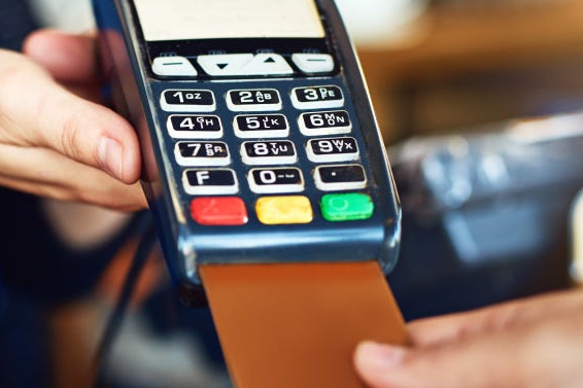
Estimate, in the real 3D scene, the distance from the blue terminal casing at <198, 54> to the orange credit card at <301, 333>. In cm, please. about 13.5 cm
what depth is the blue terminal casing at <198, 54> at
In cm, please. about 54.5 cm
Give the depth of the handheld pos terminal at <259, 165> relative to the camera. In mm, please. about 513 mm
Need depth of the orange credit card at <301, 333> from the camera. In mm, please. about 455 mm
